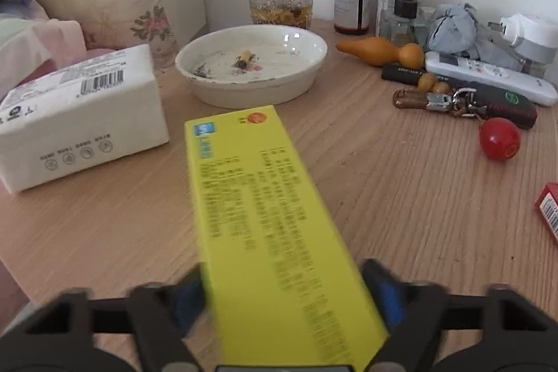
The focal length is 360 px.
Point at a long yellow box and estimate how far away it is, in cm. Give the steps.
Pixel: (259, 214)
Edges: (202, 266), (337, 231)
Apparent size = sqrt((337 - 202)^2 + (266 - 231)^2) = 139 px
True size ≈ 5.1 cm
Distance = focal length * true size / apparent size = 360 * 5.1 / 139 = 13.2 cm
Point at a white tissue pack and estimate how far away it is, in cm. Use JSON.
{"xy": [78, 117], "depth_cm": 19.6}
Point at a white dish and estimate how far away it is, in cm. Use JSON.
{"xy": [252, 63], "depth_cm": 31.5}
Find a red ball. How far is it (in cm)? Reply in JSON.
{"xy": [500, 139], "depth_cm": 20.5}
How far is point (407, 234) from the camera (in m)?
0.177
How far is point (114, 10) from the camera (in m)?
0.413
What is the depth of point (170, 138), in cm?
24.7
